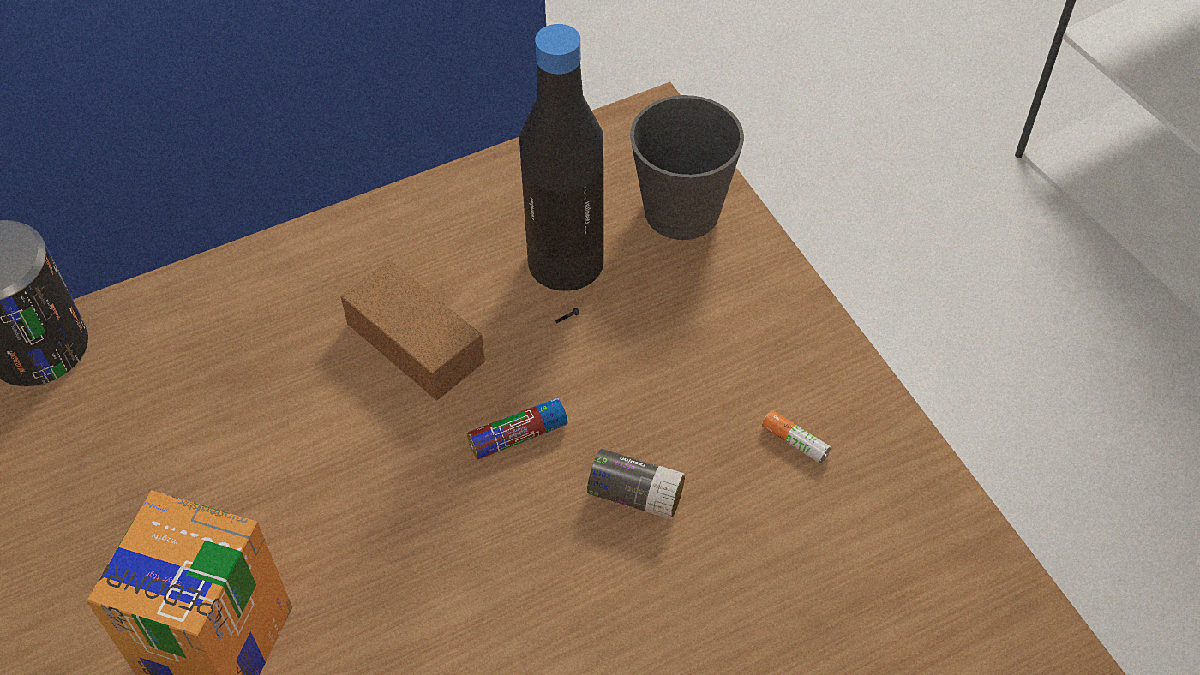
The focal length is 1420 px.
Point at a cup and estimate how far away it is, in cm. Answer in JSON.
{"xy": [685, 150], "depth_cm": 114.4}
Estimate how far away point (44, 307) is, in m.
1.003
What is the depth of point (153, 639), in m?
0.840
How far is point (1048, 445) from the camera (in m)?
1.795
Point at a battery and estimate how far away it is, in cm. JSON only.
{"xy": [796, 436], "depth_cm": 101.2}
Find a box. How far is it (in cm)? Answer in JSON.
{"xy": [413, 329], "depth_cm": 104.0}
